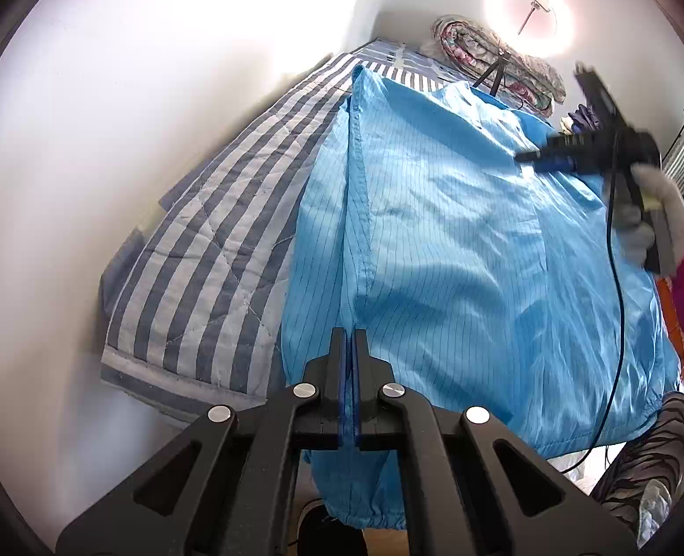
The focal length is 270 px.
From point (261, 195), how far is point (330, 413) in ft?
0.550

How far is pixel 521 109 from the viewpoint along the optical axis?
855 millimetres

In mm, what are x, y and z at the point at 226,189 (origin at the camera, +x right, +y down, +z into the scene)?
(-89, -67, 188)

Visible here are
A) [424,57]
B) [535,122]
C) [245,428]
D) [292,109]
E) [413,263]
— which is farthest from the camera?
[424,57]

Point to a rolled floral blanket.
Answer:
(487,60)

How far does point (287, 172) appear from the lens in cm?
21.0

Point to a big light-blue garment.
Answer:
[454,254]

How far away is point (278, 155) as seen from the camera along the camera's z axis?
221 mm

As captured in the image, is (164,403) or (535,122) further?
(535,122)

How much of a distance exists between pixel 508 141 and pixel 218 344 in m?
0.509

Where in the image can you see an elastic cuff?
[366,517]

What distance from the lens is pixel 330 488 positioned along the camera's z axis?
0.313ft

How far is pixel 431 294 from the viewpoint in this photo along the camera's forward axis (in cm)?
15.2

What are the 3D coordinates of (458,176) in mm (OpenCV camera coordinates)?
(113, -97, 233)

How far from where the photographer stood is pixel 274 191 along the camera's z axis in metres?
0.196

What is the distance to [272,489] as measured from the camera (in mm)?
41

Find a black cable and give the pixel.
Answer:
[615,276]

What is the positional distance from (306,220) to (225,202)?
6.9cm

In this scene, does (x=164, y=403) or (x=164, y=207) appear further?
(x=164, y=207)

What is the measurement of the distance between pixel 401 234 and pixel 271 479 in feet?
0.516

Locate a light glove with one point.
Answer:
(677, 211)

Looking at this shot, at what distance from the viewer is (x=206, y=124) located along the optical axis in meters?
0.226

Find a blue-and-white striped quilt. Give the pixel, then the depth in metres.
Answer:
[203, 254], 0.156 metres
